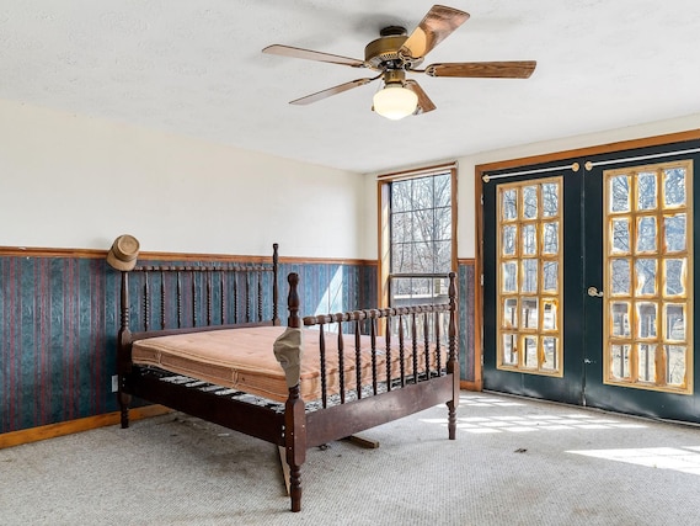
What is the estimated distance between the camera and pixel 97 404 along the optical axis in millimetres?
3896

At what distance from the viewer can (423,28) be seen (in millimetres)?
2019

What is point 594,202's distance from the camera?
4166 millimetres

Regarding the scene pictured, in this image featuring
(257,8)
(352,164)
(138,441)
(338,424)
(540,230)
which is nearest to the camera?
(257,8)

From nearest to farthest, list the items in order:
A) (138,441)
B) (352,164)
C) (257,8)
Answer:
(257,8) < (138,441) < (352,164)

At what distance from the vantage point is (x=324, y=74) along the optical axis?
3.00 metres

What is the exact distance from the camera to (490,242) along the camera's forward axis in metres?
4.84

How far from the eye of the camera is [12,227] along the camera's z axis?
3.51 m

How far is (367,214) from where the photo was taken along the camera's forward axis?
5.97m

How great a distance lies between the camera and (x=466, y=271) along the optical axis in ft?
16.4

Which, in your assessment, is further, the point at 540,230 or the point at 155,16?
the point at 540,230

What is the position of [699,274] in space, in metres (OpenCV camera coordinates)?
(2.53, 0.08, 3.67)

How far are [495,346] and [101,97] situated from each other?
3.79m

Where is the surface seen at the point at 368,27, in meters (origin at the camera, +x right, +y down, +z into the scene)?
(0.09, -1.10, 2.40)

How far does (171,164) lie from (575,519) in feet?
12.3

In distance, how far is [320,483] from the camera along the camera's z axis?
282 centimetres

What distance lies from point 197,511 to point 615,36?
307 centimetres

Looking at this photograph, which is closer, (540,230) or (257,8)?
(257,8)

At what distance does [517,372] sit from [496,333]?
0.40 meters

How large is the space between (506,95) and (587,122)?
3.34ft

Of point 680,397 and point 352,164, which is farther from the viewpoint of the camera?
point 352,164

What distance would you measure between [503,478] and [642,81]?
2462mm

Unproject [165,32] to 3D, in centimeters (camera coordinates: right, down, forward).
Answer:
(-88, -110, 248)
